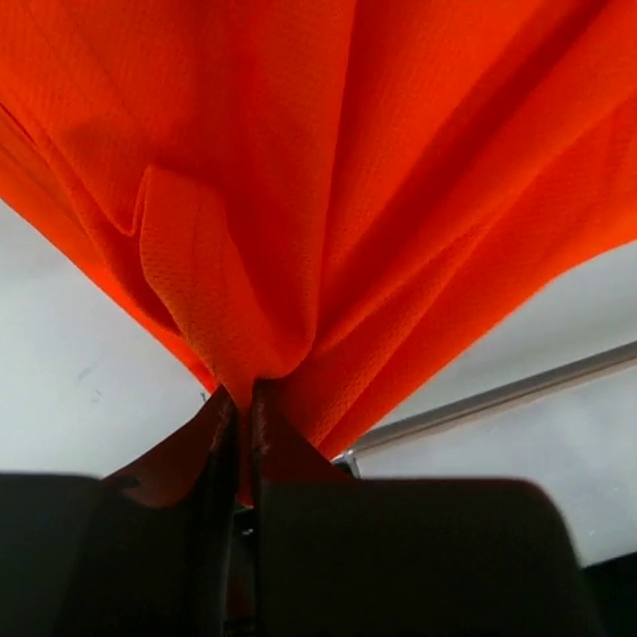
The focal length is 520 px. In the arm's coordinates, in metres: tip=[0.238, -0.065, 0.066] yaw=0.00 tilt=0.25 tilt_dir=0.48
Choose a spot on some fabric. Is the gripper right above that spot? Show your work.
Fabric: at (242, 239)
Going straight down, the gripper lands at: (217, 261)
Offset right in the picture ≈ 0.005 m
Offset up in the picture ≈ 0.026 m
Picture right, in the arm's axes = (cos(yaw), sin(yaw)) = (cos(0.00), sin(0.00)) = (1.000, 0.000)
Picture up, in the arm's axes = (-sin(yaw), cos(yaw)) = (0.000, 1.000)
Move = offset right · picture right + offset up · picture up = 0.005 · (1.000, 0.000) + 0.026 · (0.000, 1.000) = (0.005, 0.026) m
Goal = tip + move = (0.238, -0.065) + (0.005, 0.026) = (0.243, -0.039) m
Distance to move = √(0.005² + 0.026²) = 0.026 m
Lined up (within 0.02 m)? 0.026 ≥ 0.02, so no
